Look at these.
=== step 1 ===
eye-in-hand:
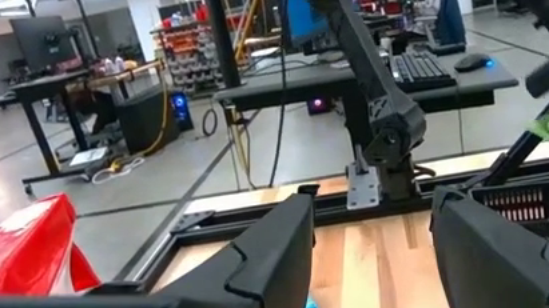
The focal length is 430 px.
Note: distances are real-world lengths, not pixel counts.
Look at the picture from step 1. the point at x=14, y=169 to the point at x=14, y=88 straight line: 1.42 m
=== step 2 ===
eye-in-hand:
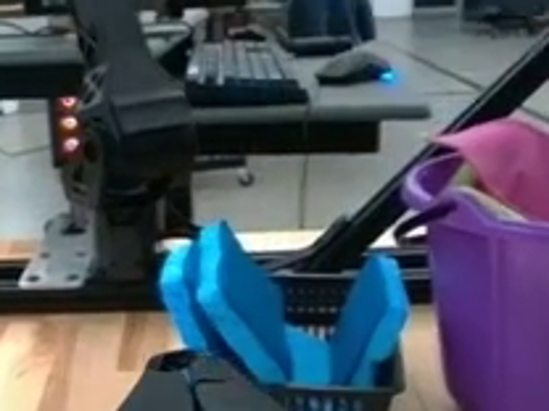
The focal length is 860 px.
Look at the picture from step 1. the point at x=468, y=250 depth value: 0.08 m
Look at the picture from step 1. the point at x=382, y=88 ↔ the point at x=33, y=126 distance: 4.07 m
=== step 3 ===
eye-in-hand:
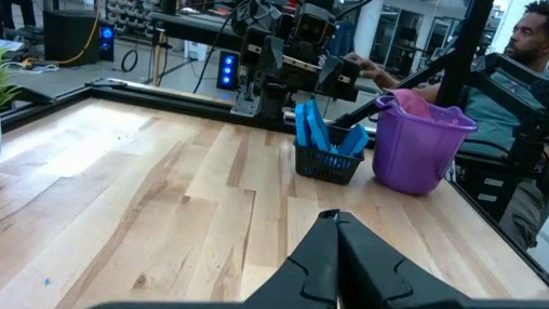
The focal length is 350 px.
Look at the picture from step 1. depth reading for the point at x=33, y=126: 4.01 m
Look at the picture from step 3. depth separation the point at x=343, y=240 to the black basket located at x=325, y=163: 0.46 m
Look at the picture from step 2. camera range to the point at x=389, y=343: 0.45 m
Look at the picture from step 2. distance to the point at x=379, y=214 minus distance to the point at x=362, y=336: 0.16 m
